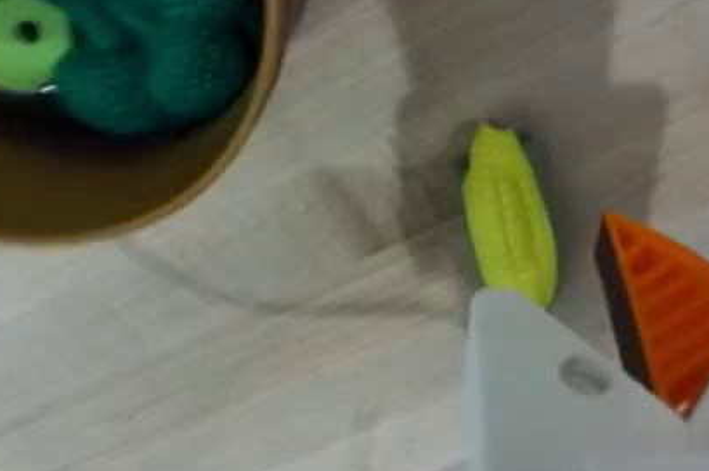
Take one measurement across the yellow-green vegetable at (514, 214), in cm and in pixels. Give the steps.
Physical size ≈ 3.2 cm
Opposite edges: (468, 226), (547, 206)
Size in the image = √((547 - 468)² + (226 - 206)²) = 81 px
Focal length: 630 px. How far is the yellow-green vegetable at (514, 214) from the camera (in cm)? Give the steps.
Depth = focal length × physical size / size in the image = 630 × 3.2 / 81 = 24.9 cm
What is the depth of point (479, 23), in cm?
24.8
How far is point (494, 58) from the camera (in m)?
0.254
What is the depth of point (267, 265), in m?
0.281
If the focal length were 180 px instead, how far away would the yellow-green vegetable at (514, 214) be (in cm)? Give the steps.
Depth = focal length × physical size / size in the image = 180 × 3.2 / 81 = 7.1 cm
